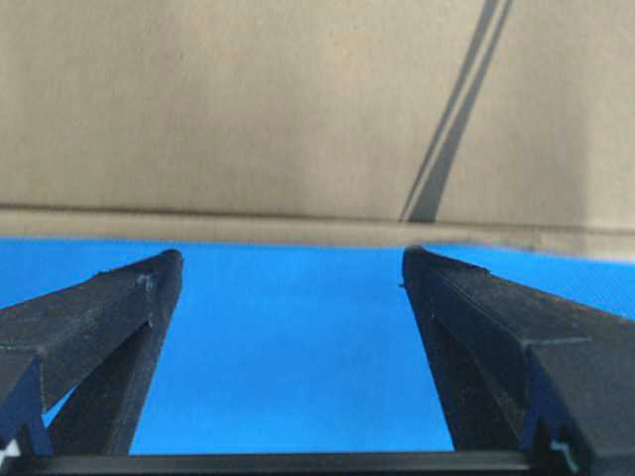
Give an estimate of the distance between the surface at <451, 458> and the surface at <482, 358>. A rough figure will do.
3 centimetres
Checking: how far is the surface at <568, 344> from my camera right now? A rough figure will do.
10 centimetres
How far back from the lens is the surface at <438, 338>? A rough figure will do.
14 centimetres
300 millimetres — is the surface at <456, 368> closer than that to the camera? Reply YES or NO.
YES
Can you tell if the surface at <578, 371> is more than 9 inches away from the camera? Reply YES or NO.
NO
